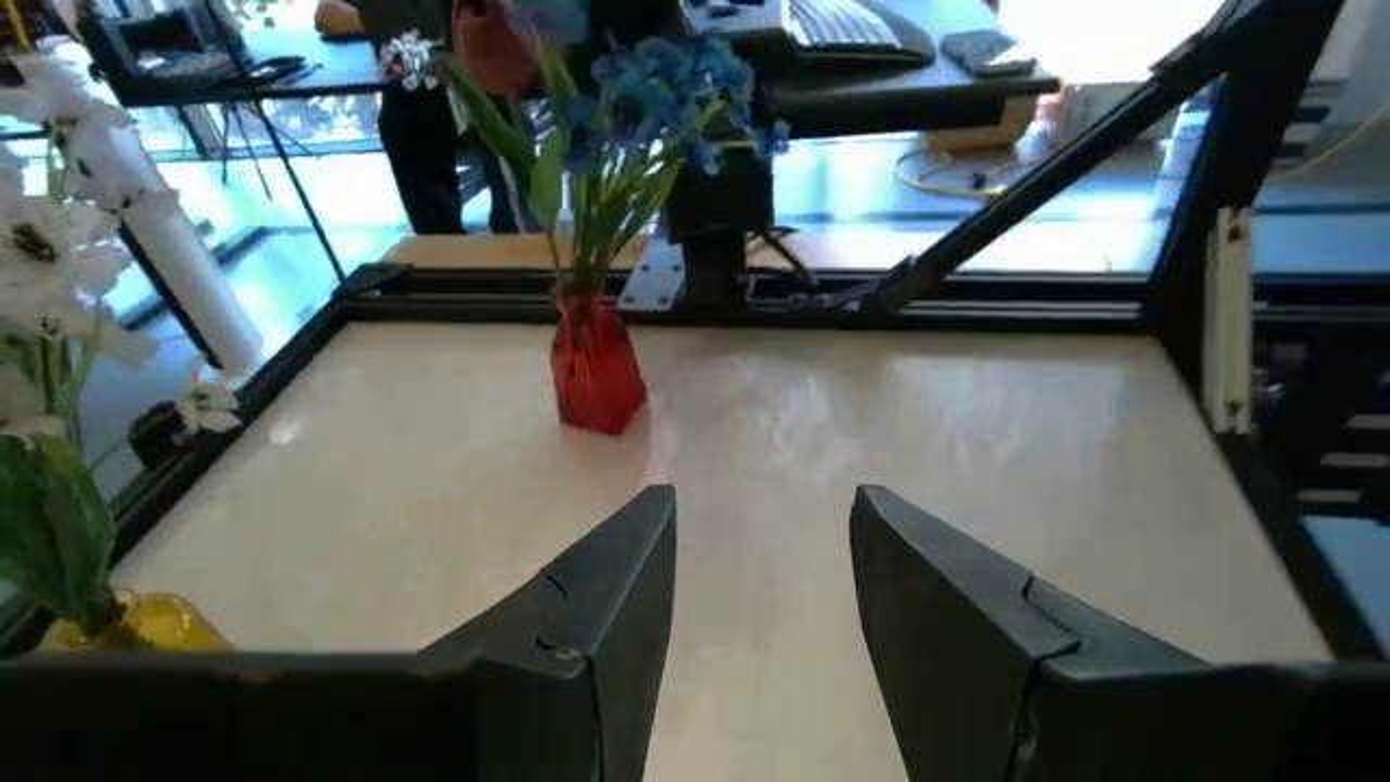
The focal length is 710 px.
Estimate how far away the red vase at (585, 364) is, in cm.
50.1
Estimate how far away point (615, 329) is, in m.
0.488
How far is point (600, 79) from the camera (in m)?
0.370
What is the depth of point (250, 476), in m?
0.517
